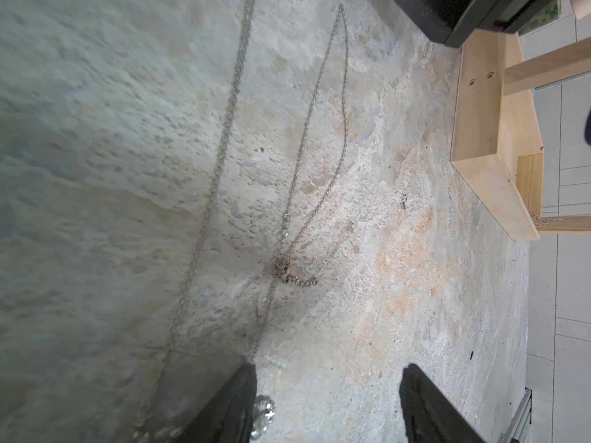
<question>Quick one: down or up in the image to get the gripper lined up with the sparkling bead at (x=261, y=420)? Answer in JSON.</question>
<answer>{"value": "down"}</answer>
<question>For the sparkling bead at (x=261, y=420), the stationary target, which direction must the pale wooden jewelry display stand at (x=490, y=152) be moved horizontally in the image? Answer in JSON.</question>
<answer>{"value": "left"}</answer>
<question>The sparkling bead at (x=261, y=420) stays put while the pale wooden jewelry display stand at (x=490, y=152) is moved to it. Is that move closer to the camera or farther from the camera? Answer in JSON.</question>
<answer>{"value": "closer"}</answer>
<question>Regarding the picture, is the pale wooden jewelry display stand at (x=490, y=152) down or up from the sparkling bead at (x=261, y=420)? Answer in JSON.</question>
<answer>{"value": "up"}</answer>
